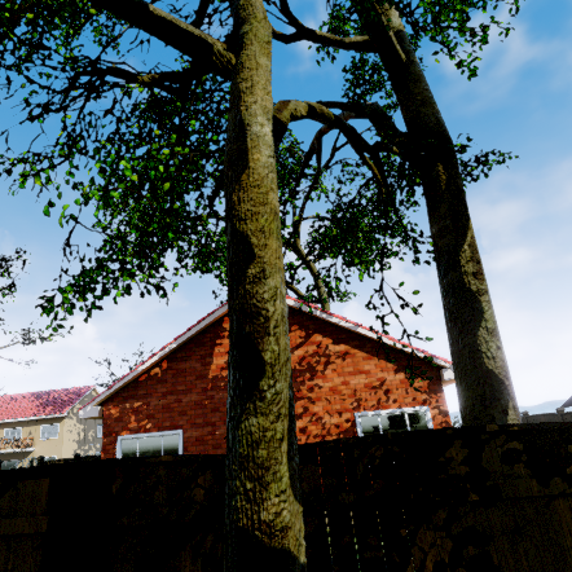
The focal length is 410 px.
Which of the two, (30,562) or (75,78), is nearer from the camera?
(30,562)

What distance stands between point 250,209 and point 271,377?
3.58 ft

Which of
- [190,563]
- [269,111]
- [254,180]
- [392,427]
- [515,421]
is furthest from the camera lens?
[392,427]

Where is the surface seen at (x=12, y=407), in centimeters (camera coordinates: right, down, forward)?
(-2951, 1302, 4296)

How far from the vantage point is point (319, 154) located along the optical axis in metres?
14.5

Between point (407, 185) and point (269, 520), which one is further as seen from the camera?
point (407, 185)

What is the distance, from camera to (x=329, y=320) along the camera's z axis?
12.5 metres

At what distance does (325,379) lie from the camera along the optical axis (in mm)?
12256

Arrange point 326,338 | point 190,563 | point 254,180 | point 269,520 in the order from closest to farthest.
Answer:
point 269,520 < point 254,180 < point 190,563 < point 326,338

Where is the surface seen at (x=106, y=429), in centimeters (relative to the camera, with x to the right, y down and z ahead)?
(-544, 431, 1227)

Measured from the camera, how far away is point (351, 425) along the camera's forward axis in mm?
11803

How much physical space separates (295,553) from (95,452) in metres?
51.3

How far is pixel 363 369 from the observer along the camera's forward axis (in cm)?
1227

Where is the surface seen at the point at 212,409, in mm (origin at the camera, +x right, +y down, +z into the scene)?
(-2192, 3646, 12218)

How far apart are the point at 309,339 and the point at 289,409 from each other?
10349 millimetres

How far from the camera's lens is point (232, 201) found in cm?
279

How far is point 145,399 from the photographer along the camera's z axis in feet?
40.9

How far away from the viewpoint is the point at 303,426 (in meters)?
11.9

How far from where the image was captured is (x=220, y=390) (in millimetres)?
12382

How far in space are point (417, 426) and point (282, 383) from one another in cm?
1049

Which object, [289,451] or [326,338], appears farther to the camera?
[326,338]

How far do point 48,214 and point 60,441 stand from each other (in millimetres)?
40068

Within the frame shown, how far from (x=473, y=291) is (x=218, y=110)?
7.77 m
